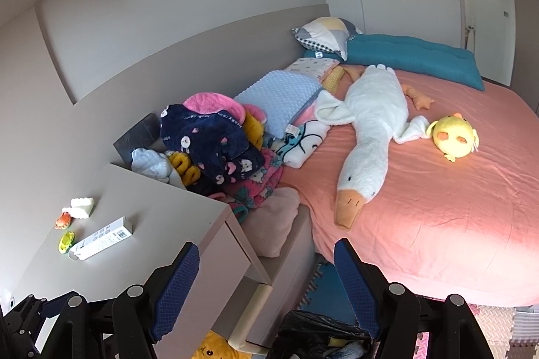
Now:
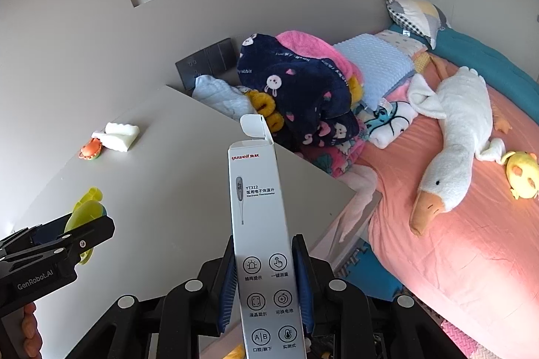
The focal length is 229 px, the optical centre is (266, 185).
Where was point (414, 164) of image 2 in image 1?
[331, 171]
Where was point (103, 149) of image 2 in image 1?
[72, 219]
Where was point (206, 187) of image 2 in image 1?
[137, 227]
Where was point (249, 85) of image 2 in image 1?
[172, 148]
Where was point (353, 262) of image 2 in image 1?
[318, 276]
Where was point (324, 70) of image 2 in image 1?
[219, 121]
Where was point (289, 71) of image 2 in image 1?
[194, 130]
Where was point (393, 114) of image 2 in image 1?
[302, 135]
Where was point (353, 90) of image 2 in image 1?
[252, 128]
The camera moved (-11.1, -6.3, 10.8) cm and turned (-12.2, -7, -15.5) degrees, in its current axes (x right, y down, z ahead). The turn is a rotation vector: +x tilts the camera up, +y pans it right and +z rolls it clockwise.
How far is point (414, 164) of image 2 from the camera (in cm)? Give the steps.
Match in image 1: (331, 171)
Lens distortion: too large to triangulate
Depth by eye ≈ 56.3 cm
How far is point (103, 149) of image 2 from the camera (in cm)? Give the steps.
Match in image 1: (72, 219)
Lens distortion: too large to triangulate
Depth by eye ≈ 36.6 cm
